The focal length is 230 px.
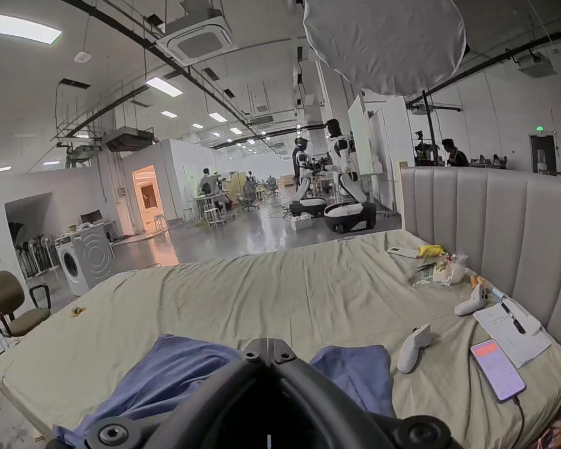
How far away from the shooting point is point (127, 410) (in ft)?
0.935

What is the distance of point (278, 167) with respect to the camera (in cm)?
764.0

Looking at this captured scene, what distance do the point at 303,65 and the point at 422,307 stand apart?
803.2 centimetres

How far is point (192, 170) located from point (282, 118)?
12.444ft

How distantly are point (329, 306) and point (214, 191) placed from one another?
20.991 feet

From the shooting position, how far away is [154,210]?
720.9cm

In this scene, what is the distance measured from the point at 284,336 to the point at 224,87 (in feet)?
30.214

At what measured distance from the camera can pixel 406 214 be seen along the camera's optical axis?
1121 mm

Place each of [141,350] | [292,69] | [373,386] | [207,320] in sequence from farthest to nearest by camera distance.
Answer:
[292,69], [207,320], [141,350], [373,386]

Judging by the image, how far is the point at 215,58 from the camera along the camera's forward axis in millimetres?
5787

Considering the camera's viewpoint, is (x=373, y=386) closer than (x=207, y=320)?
Yes

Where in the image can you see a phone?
(497, 368)

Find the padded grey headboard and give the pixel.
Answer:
[505,220]

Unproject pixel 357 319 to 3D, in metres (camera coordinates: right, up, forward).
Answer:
(0.209, -0.249, 0.541)

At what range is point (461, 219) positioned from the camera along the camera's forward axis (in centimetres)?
64.6

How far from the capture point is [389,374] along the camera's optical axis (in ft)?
1.118

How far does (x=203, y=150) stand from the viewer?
767.8 centimetres

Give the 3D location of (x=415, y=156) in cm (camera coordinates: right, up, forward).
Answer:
(161.0, 83.9, 233.9)

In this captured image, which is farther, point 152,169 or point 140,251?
point 152,169
